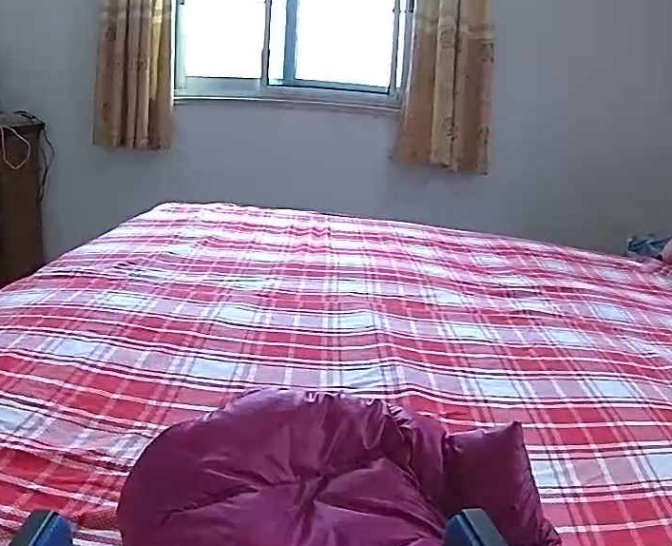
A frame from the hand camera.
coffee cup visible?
No
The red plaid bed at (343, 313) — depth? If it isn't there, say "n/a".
It's about 0.80 meters away.
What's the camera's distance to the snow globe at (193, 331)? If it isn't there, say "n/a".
n/a
